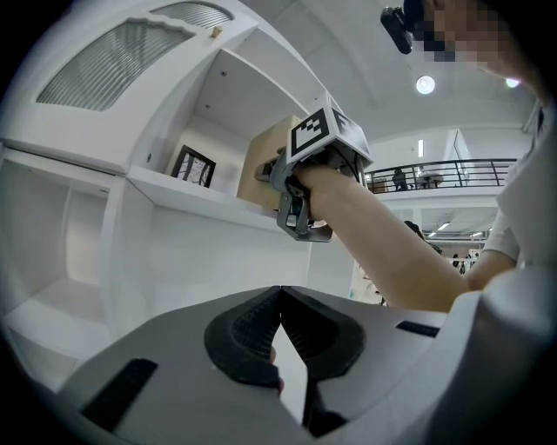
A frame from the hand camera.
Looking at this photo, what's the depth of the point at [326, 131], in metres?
The depth is 0.112 metres.

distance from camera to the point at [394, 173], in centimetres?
Estimated at 321.7 centimetres.

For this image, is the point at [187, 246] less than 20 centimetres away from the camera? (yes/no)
No

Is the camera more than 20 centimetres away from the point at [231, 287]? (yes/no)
Yes

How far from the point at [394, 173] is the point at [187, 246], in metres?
The distance is about 5.098 metres.

